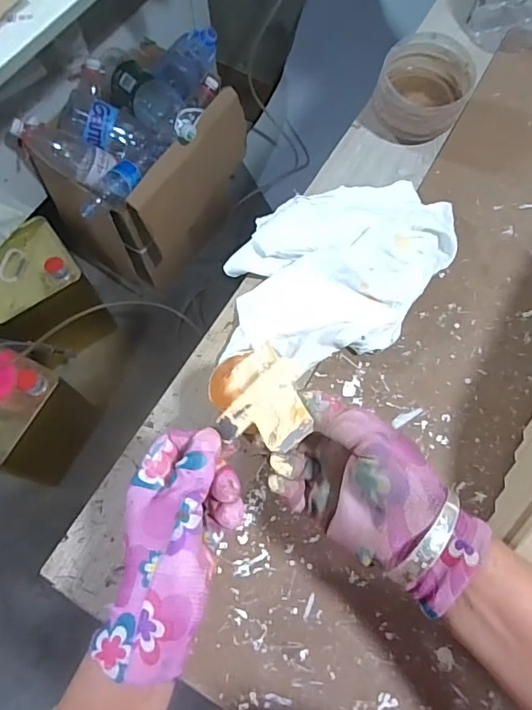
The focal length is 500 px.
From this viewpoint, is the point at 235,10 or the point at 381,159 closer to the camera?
the point at 381,159

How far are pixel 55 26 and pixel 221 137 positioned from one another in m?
0.553

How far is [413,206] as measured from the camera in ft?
1.707

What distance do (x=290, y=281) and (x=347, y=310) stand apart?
0.063 m

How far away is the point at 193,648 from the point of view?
0.383 metres

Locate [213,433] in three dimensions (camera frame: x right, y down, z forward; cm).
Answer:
(-3.6, 5.3, 33.9)

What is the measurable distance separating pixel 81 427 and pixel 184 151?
0.706m

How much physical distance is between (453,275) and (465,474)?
20.3 centimetres

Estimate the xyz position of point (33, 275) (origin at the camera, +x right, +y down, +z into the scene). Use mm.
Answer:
(-593, -203, 1270)

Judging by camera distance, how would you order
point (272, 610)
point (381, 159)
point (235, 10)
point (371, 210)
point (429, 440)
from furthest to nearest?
point (235, 10), point (381, 159), point (371, 210), point (429, 440), point (272, 610)

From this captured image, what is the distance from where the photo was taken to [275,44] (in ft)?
5.176

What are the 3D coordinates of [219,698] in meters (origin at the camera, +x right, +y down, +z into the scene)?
(-0.035, 0.255, 0.370)

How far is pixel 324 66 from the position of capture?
145.2cm

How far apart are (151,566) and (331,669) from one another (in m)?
0.184

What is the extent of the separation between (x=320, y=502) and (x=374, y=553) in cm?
5.2

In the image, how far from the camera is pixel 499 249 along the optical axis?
0.523 metres

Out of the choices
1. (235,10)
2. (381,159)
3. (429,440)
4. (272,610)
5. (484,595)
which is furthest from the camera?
(235,10)

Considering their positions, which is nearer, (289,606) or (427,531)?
(427,531)

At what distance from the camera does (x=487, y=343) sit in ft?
1.564

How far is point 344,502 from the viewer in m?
0.310

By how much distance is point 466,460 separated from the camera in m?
0.438

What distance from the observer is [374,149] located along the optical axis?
58.8 centimetres

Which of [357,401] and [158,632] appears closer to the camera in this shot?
[158,632]
